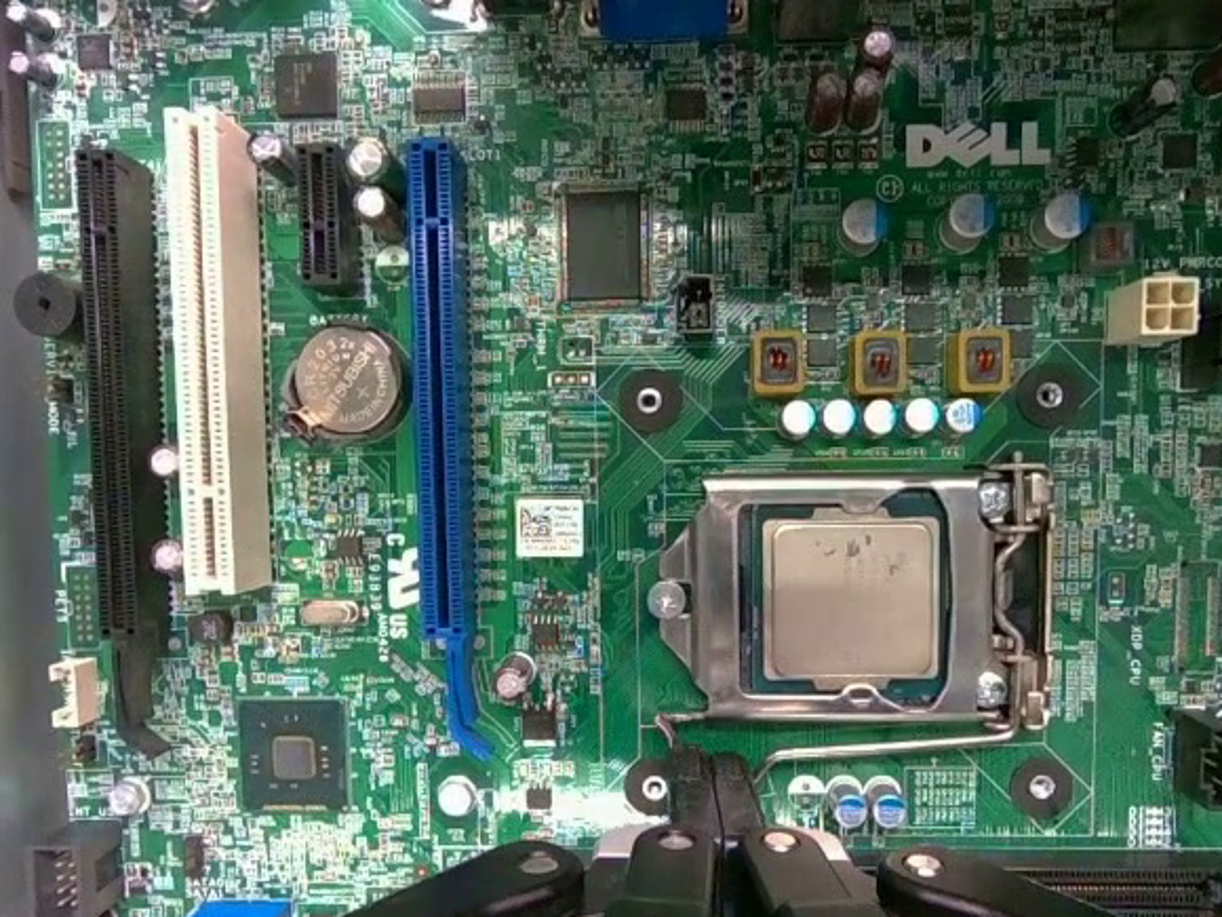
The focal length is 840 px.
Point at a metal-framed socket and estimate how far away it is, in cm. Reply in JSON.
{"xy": [719, 612], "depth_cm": 15.8}
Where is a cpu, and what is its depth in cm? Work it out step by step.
Location: (850, 597)
Endpoints: (763, 598), (938, 598)
Apparent size = 938 − 763 = 175 px
Actual size ≈ 3.2 cm
Distance = focal length × actual size ÷ apparent size = 840 × 3.2 ÷ 175 = 15.4 cm
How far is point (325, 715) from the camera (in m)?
0.165
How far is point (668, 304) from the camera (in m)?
0.159
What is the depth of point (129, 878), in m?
0.169
